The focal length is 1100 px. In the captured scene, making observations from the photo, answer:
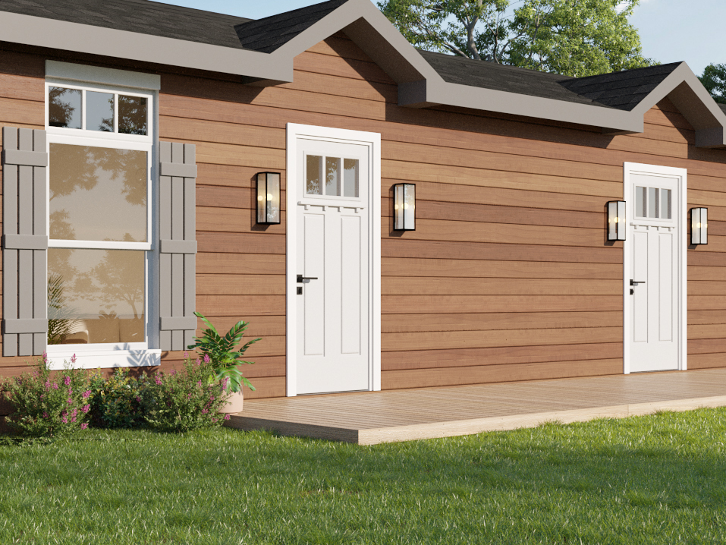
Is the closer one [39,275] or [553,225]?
[39,275]

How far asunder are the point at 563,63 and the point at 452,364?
20284mm

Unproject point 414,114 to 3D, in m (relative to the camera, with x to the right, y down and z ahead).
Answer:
(0.48, -1.51, 10.42)

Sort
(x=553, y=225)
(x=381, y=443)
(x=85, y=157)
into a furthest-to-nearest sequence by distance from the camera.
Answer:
(x=85, y=157) > (x=553, y=225) > (x=381, y=443)

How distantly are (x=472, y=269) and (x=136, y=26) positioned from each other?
4.35 metres

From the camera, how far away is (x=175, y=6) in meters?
10.0

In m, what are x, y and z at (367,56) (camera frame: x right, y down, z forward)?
(0.04, -2.00, 10.07)

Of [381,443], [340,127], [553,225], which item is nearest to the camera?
[381,443]

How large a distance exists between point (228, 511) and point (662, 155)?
9.27m

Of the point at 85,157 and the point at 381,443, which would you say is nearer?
the point at 381,443

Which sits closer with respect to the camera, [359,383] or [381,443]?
[381,443]

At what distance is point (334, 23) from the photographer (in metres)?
9.39

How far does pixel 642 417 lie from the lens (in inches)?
371

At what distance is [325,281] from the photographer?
979cm

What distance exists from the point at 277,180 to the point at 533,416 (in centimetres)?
282

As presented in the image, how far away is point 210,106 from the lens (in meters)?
8.84

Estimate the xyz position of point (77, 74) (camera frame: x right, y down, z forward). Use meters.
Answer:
(-2.15, -1.50, 8.06)

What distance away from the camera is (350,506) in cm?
543

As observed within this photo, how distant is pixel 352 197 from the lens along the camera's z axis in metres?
9.97

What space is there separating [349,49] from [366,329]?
256 cm

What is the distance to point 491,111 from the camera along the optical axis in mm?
10854

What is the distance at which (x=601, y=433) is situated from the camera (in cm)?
841

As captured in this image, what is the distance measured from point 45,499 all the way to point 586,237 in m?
7.97
